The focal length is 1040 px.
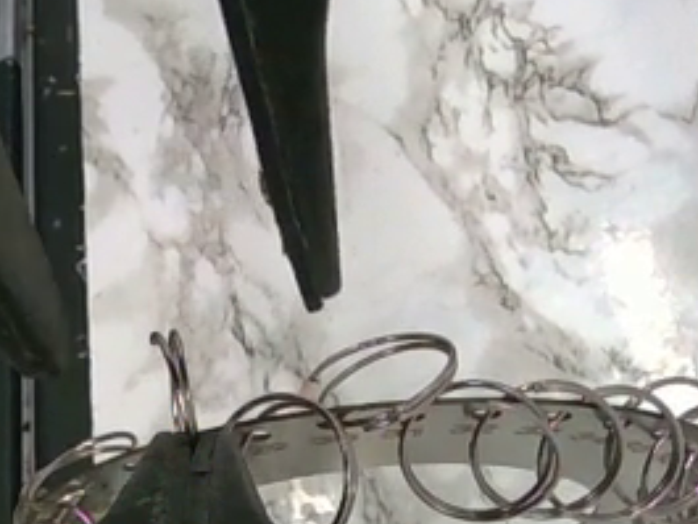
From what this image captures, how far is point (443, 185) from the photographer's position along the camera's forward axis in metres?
0.415

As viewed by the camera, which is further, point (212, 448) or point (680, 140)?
point (680, 140)

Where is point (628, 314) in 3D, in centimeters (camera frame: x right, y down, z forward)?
(9.5, 1.9, 36.8)

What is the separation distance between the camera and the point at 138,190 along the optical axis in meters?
0.460

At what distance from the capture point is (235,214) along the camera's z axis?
0.437 meters

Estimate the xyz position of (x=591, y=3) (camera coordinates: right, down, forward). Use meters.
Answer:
(0.096, -0.103, 0.434)

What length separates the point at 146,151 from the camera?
0.470 metres

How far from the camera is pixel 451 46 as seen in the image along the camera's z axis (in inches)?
17.54

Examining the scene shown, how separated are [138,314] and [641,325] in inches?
7.80

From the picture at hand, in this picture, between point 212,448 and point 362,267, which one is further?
point 362,267

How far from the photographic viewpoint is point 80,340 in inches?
17.07

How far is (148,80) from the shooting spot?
1.610 feet

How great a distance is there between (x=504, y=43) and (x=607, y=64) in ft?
0.142

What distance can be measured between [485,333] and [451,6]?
0.155 metres

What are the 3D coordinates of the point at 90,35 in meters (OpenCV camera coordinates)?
(-0.131, -0.114, 0.518)

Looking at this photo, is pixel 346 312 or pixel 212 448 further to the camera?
pixel 346 312

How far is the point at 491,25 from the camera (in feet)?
1.459

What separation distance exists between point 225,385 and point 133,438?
41 millimetres

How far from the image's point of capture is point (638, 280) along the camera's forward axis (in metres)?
0.373

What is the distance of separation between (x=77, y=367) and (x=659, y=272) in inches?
9.15

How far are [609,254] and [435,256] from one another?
0.206ft
